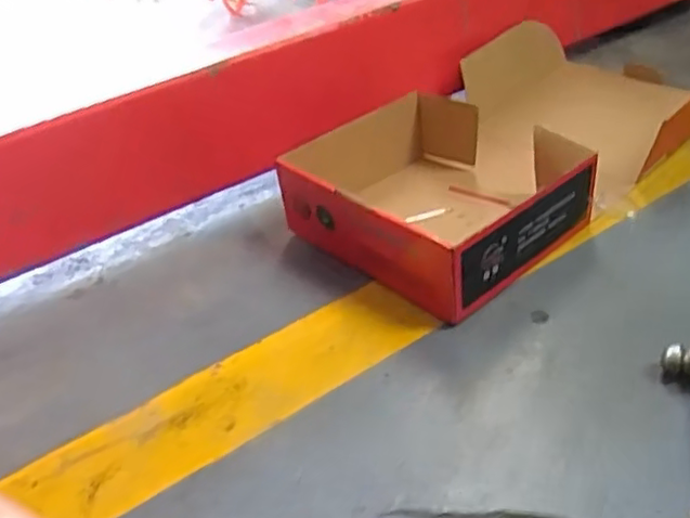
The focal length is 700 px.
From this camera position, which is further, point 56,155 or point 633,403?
point 56,155

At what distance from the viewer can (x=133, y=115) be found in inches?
29.65

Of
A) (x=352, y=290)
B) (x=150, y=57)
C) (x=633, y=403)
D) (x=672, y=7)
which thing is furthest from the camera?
(x=150, y=57)

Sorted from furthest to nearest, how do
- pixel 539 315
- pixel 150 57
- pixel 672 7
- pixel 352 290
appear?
pixel 150 57, pixel 672 7, pixel 352 290, pixel 539 315

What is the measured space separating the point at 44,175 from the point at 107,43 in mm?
1172

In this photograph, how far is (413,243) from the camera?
0.648 m

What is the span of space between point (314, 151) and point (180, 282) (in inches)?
8.38

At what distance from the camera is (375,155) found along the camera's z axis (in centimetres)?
88.1

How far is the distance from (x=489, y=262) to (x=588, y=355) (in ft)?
0.416

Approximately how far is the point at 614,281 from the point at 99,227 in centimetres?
54.4

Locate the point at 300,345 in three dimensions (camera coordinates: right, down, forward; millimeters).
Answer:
(-41, 84, 677)

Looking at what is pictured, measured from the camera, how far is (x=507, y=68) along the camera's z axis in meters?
0.980

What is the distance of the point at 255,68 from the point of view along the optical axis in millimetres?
797

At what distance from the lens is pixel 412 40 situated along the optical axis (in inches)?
34.55

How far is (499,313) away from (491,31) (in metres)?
0.473

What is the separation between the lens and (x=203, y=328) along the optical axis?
705mm

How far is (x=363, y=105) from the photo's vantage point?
2.761 ft

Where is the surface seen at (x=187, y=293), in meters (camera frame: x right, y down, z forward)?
(-0.160, 0.038, 0.746)

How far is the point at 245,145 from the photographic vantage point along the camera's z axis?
0.804 m

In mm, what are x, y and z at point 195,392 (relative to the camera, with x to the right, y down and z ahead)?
(-135, 124, 650)

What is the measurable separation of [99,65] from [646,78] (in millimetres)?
1359

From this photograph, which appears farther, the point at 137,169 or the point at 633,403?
the point at 137,169
